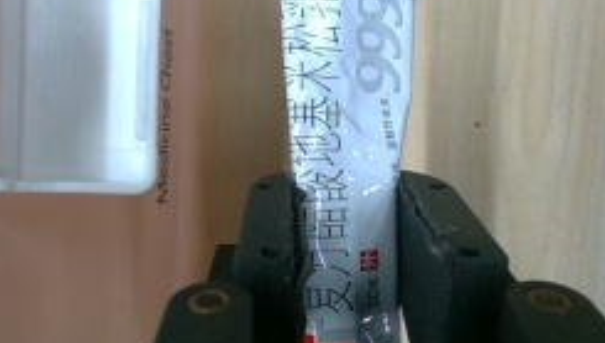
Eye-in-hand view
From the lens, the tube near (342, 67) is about 0.085 meters away.
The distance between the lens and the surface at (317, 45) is 0.085 meters.
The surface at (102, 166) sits 0.099 meters from the camera.
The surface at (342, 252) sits 0.087 meters from the camera.
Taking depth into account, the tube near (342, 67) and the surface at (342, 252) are 0.030 meters apart.
